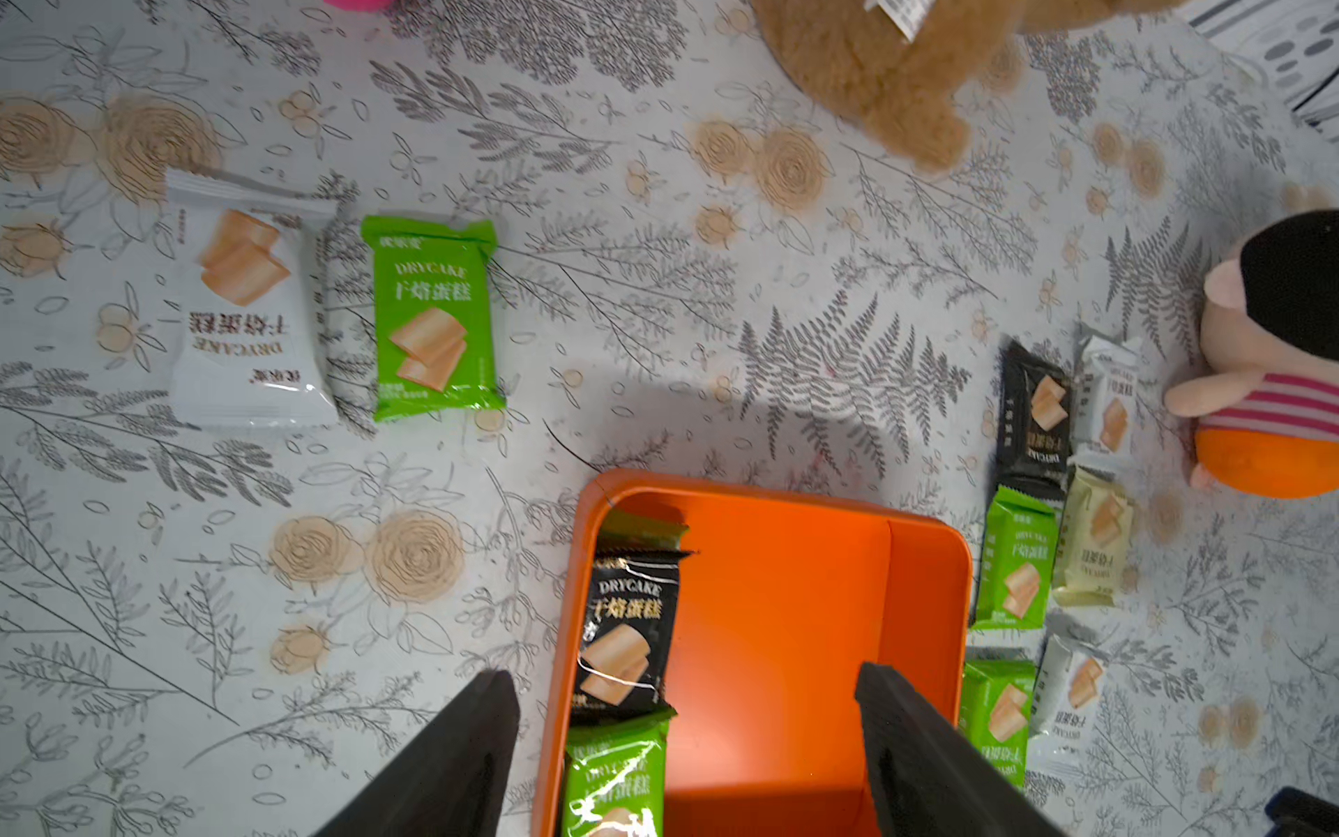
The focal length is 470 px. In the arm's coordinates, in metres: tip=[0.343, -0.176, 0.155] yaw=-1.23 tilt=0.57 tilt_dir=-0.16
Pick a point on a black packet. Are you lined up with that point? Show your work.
Black packet: at (634, 577)
Where the gripper would land: (601, 553)
Offset right in the image: about 0.014 m
Offset up in the image: about -0.011 m
Image right, in the arm's axes = (cos(yaw), sin(yaw)) = (cos(-1.23), sin(-1.23)) = (0.334, -0.942)
Image up, in the arm's axes = (-sin(yaw), cos(yaw)) = (0.942, 0.334)
Move = offset right * image right + offset up * image up = 0.014 * (0.334, -0.942) + (-0.011) * (0.942, 0.334) = (-0.006, -0.017) m
Target = tip + move = (0.343, -0.176) + (-0.006, -0.017) = (0.337, -0.193) m
Length of the move = sqrt((-0.006)^2 + (-0.017)^2) = 0.018 m
Lined up (within 0.02 m)? 0.018 < 0.02, so yes
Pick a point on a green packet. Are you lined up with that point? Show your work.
Green packet: at (429, 259)
Where the gripper would land: (601, 553)
Offset right in the image: about -0.071 m
Offset up in the image: about 0.119 m
Image right, in the arm's axes = (cos(yaw), sin(yaw)) = (cos(-1.23), sin(-1.23)) = (0.334, -0.942)
Image up, in the arm's axes = (-sin(yaw), cos(yaw)) = (0.942, 0.334)
Move = offset right * image right + offset up * image up = -0.071 * (0.334, -0.942) + 0.119 * (0.942, 0.334) = (0.088, 0.107) m
Target = tip + move = (0.343, -0.176) + (0.088, 0.107) = (0.431, -0.069) m
Length of the move = sqrt(0.088^2 + 0.107^2) = 0.139 m
Lined up (within 0.02 m)? 0.139 >= 0.02, so no
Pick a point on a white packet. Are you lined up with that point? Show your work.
White packet: at (248, 373)
Where the gripper would land: (601, 553)
Offset right in the image: about -0.136 m
Offset up in the image: about 0.072 m
Image right, in the arm's axes = (cos(yaw), sin(yaw)) = (cos(-1.23), sin(-1.23)) = (0.334, -0.942)
Image up, in the arm's axes = (-sin(yaw), cos(yaw)) = (0.942, 0.334)
Move = offset right * image right + offset up * image up = -0.136 * (0.334, -0.942) + 0.072 * (0.942, 0.334) = (0.022, 0.152) m
Target = tip + move = (0.343, -0.176) + (0.022, 0.152) = (0.365, -0.024) m
Length of the move = sqrt(0.022^2 + 0.152^2) = 0.154 m
Lined up (within 0.02 m)? 0.154 >= 0.02, so no
